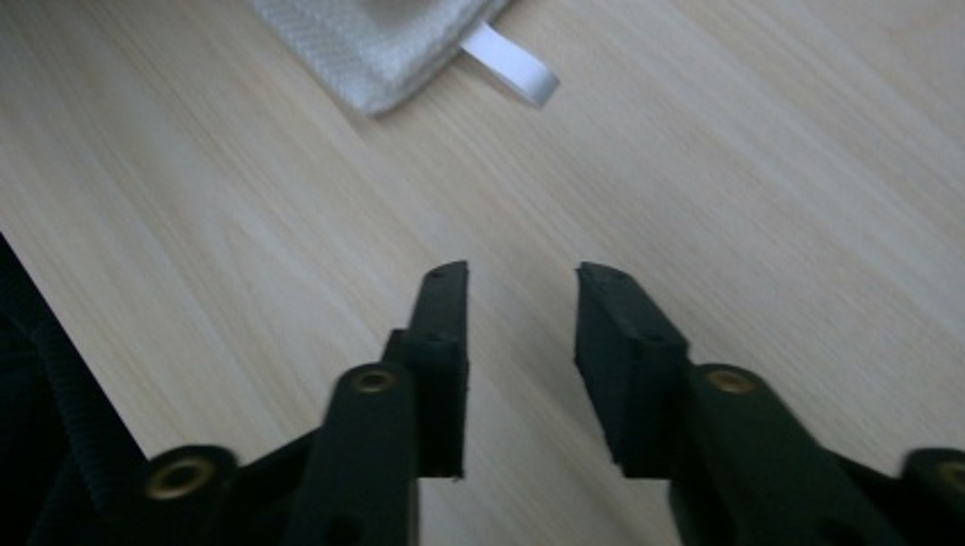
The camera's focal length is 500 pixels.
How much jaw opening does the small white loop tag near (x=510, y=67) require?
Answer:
Around 0.4 in across.
